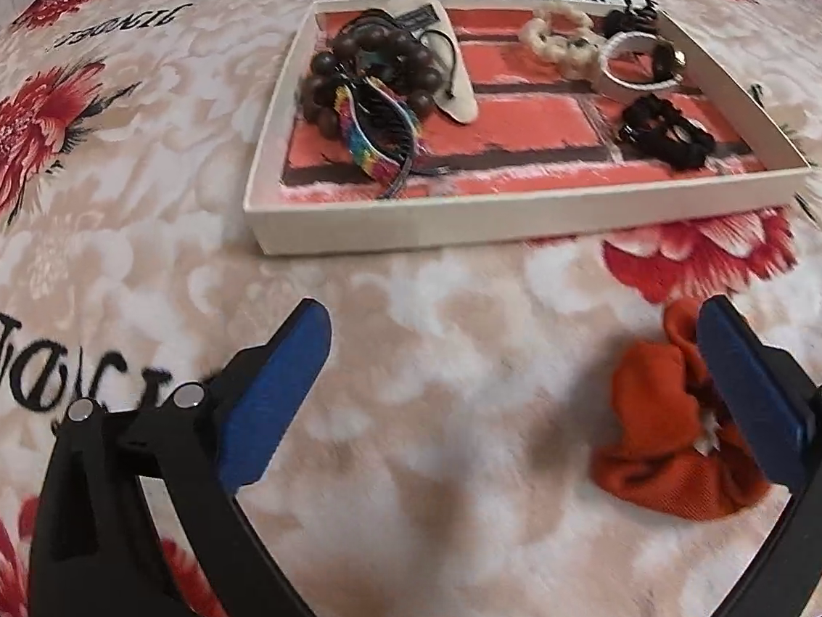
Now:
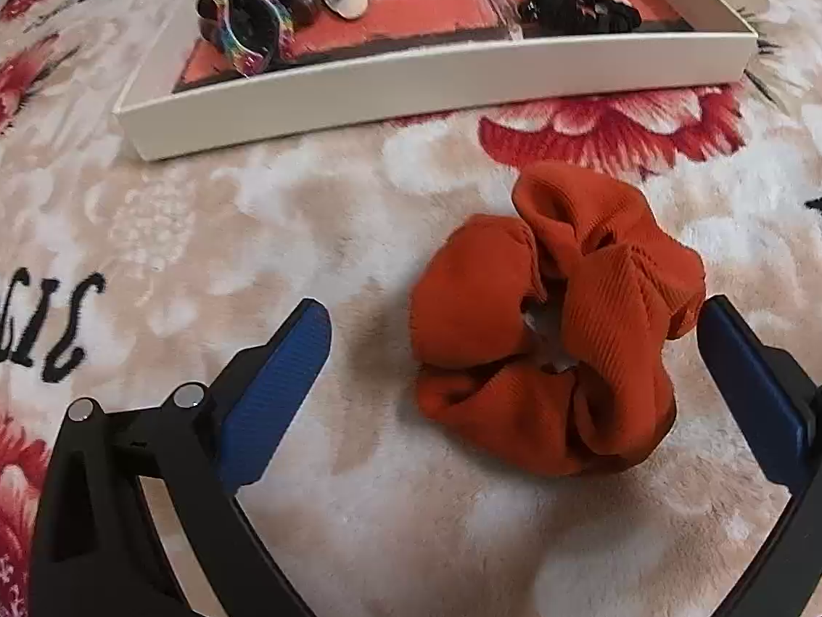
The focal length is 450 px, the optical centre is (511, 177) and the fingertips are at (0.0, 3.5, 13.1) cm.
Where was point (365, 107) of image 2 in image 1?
[511, 230]
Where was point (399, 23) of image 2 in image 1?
[511, 134]
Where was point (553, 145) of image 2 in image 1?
[663, 269]
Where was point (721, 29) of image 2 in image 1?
[786, 166]
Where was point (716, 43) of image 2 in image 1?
[783, 179]
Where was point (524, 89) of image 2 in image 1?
[639, 219]
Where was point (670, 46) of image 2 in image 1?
[751, 184]
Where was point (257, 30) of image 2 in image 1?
[381, 130]
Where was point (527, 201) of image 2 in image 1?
[677, 330]
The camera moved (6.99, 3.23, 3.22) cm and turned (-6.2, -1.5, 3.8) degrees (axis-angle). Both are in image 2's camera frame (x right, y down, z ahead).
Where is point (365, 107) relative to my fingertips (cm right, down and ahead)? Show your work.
Same point in image 1: (511, 230)
Lens distortion: small
With the camera's turn undone = (511, 230) rotated by (6.2, 1.5, -3.8) degrees = (525, 181)
Shift in x = 525 - 365 = 160 px
Pixels from centre = 525 - 511 = 14 px
Depth = (focal length * move right - pixels from centre * move ahead) / shift = (450 * 6.99 - 14 * 3.22) / 160 = (3145.5 - 45.08) / 160 = 3100.42 / 160 = 19.4 cm
Right of the camera ~ -6.6 cm
Down from the camera ~ -3.2 cm
From the fingertips = (right, down, depth) - fingertips = (-6.6, -3.2, 19.4) - (0.0, 3.5, 13.1) = (-6.6, -6.7, 6.3) cm
Between the fingers? no
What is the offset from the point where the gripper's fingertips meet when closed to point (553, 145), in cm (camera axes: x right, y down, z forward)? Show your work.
Same point in image 1: (663, 269)
Lens distortion: too large to triangulate
Estimated depth ~ 19.2 cm
Right of the camera = (x - centre x) * depth / focal length = (553 - 511) * 19.2 / 450 = 1.8 cm
Down from the camera = (y - centre y) * depth / focal length = (145 - 177) * 19.2 / 450 = -1.4 cm
From the fingertips = (right, down, depth) - fingertips = (1.8, -1.4, 19.2) - (0.0, 3.5, 13.1) = (1.8, -4.9, 6.1) cm
Between the fingers? no
